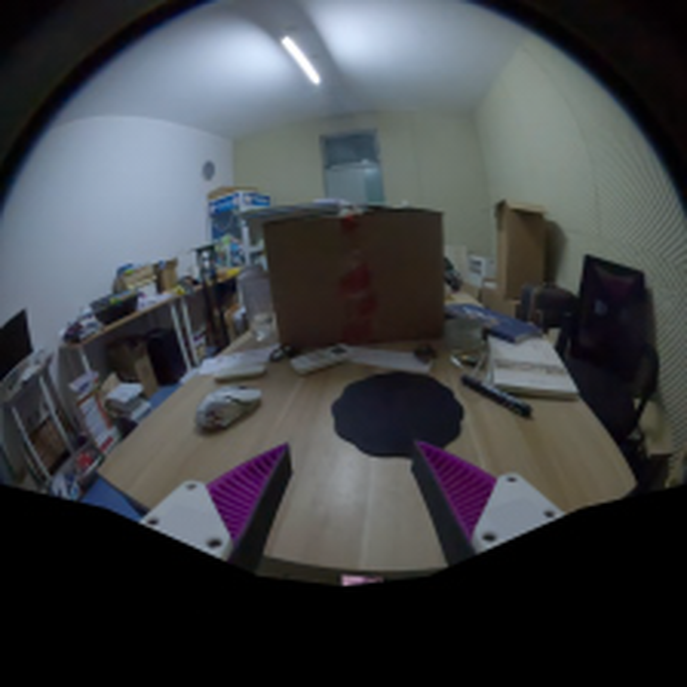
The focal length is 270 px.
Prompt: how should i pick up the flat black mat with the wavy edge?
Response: pinch it by its edge and lift gently, since it's thin and lies flat on the table.

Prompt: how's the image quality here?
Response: dim and a bit blurry, with fisheye distortion

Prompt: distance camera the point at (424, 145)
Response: 3.033 meters

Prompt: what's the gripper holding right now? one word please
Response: nothing

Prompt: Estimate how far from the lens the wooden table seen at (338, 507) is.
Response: 0.241 meters

